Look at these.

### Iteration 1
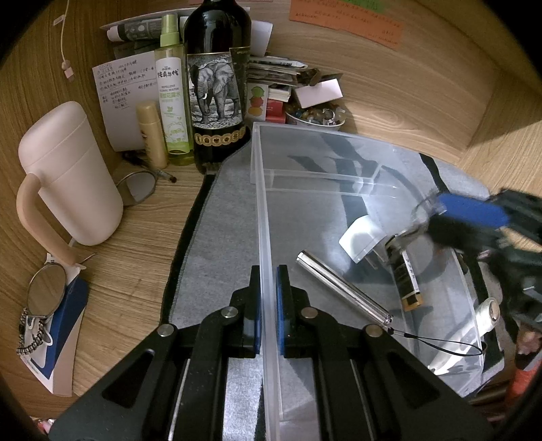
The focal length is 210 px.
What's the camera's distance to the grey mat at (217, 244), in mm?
192

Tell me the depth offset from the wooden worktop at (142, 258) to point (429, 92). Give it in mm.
103

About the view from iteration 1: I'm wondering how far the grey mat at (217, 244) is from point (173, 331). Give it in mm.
130


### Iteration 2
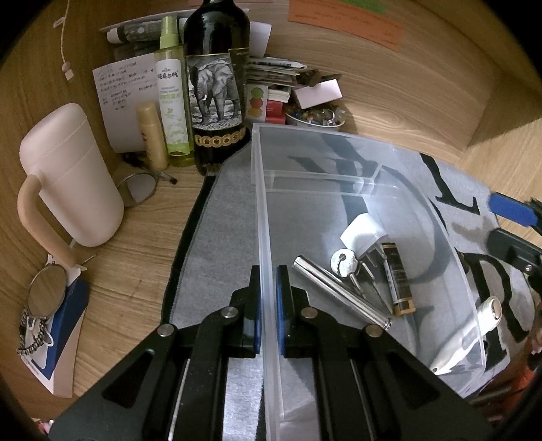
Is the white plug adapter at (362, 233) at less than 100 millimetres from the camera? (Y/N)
N.

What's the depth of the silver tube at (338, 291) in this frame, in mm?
158

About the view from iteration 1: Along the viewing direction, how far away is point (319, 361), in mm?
55

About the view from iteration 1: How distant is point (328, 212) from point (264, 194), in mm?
115

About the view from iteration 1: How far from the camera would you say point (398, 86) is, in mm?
296

